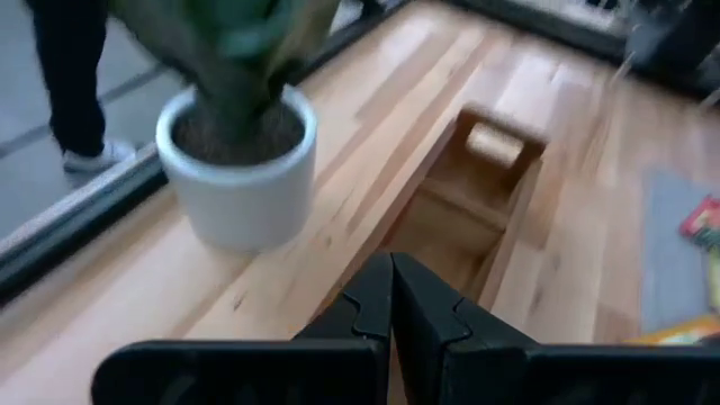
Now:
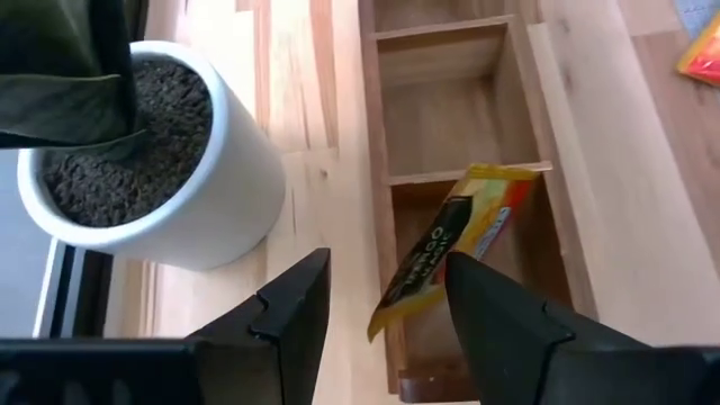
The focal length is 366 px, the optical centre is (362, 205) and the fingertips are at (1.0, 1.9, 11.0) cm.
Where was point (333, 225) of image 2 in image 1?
[308, 277]
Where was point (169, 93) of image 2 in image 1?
[281, 127]
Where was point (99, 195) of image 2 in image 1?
[199, 144]
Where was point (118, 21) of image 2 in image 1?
[293, 71]
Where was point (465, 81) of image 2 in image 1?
[462, 251]
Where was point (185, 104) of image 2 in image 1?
[284, 136]
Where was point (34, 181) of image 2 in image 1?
[171, 117]
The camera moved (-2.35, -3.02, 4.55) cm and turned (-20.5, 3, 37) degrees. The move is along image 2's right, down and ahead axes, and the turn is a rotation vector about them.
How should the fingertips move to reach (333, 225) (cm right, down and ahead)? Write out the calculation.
Match in image 1: (308, 277)
Lens distortion: small
Without the rotation = (308, 277) rotated by (20.5, -3, -37) degrees = (304, 177)
Parallax in y = 177 - 225 = -48 px
Pixels from centre = 177 - 205 = -28 px
Depth = (focal length * move down - pixels from centre * move ahead) / parallax = (366 * (-3.02) - (-28) * 4.55) / (-48) = (-1105.32 - (-127.4)) / (-48) = -977.92 / (-48) = 20.4 cm
Right of the camera = (x - centre x) * depth / focal length = (333 - 362) * 20.4 / 366 = -1.6 cm
Down from the camera = (y - centre y) * depth / focal length = (225 - 205) * 20.4 / 366 = 1.1 cm
Offset = (right, down, depth) - fingertips = (-1.6, 1.1, 20.4) - (1.0, 1.9, 11.0) = (-2.6, -0.8, 9.4) cm
Would closing now pinch that exact spot? no
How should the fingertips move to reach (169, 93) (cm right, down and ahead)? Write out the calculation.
Match in image 1: (281, 127)
Lens distortion: small
Without the rotation = (281, 127) rotated by (20.5, -3, -37) degrees = (171, 65)
Parallax in y = 65 - 93 = -28 px
Pixels from centre = 65 - 205 = -140 px
Depth = (focal length * move down - pixels from centre * move ahead) / parallax = (366 * (-3.02) - (-140) * 4.55) / (-28) = (-1105.32 - (-637)) / (-28) = -468.32 / (-28) = 16.7 cm
Right of the camera = (x - centre x) * depth / focal length = (169 - 362) * 16.7 / 366 = -8.8 cm
Down from the camera = (y - centre y) * depth / focal length = (93 - 205) * 16.7 / 366 = -5.1 cm
Offset = (right, down, depth) - fingertips = (-8.8, -5.1, 16.7) - (1.0, 1.9, 11.0) = (-9.8, -7.0, 5.7) cm
Would closing now pinch that exact spot? no
